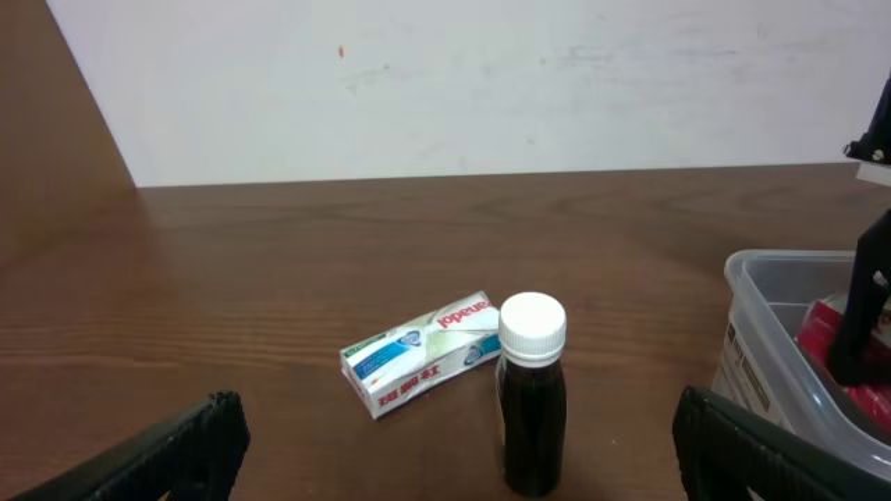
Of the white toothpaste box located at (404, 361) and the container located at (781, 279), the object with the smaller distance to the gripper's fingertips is the white toothpaste box.
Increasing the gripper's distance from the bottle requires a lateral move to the left.
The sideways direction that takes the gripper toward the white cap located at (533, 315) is right.
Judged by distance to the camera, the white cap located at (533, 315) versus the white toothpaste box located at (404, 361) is closer.
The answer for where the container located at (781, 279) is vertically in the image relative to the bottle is up.
